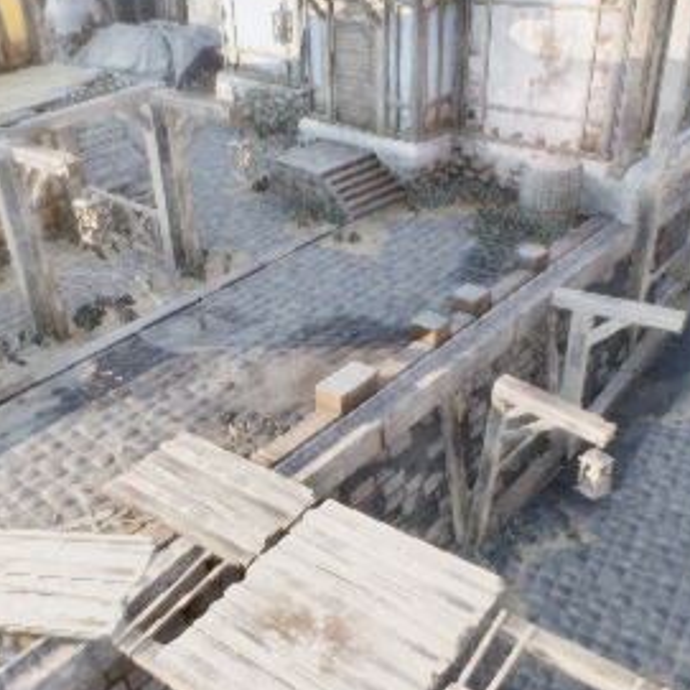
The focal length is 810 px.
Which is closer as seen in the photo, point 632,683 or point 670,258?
point 632,683

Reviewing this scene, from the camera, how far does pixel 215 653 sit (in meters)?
6.85

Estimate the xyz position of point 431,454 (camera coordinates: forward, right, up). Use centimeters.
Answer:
(1140, 115, -153)

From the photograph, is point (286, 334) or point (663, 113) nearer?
point (286, 334)

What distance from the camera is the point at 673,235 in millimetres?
17078

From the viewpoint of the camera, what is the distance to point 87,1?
82.1 ft

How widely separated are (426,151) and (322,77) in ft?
9.60

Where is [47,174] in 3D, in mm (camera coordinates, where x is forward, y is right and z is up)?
(10107, -3806, 2152)

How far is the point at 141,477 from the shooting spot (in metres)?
8.84

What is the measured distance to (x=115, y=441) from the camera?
977cm

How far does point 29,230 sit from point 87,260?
11.0ft

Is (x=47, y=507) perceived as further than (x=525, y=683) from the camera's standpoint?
No

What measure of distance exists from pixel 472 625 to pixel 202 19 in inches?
2188

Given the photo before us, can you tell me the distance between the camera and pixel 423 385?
1055cm

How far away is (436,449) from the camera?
37.6 feet

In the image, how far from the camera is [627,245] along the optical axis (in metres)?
14.5

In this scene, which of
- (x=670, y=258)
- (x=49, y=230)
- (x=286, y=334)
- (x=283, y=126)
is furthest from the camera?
(x=283, y=126)

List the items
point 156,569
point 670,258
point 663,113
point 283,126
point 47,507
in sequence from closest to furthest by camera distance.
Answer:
point 156,569
point 47,507
point 663,113
point 670,258
point 283,126

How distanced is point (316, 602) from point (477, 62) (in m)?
11.4

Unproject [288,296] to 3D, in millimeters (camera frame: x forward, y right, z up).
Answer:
(12915, -937, 749)

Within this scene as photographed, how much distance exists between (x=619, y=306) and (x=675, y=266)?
490 cm

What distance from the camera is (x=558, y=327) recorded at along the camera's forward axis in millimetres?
13619

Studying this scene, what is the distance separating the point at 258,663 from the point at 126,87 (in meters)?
9.38
